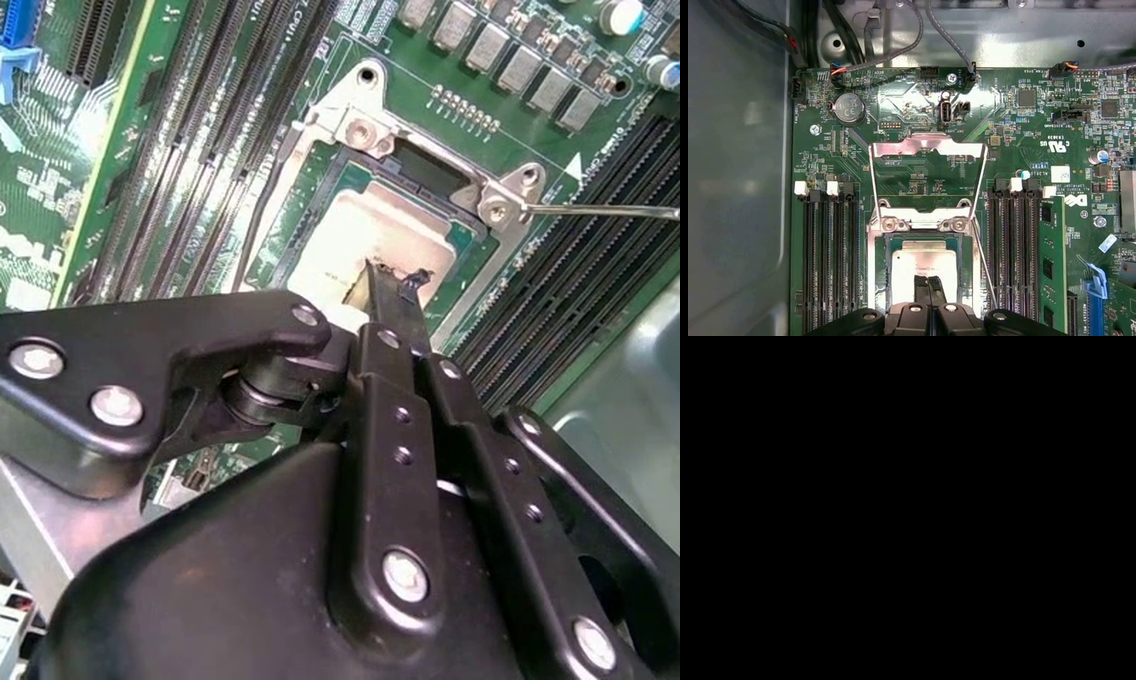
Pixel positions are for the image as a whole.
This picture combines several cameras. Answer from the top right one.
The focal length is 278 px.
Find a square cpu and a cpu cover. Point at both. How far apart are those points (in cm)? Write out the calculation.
Square cpu: at (923, 261), depth ≈ 17.9 cm
Cpu cover: at (927, 146), depth ≈ 14.0 cm
Offset across the image ≈ 7.1 cm
Depth offset = 17.9 - 14.0 = 3.9 cm
Straight-line distance = sqrt(offset across the image^2 + depth offset^2) = sqrt(7.1^2 + 3.9^2) = 8.1 cm
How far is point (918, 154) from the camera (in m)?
0.191
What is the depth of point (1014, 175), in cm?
19.0
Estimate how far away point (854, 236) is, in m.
0.185
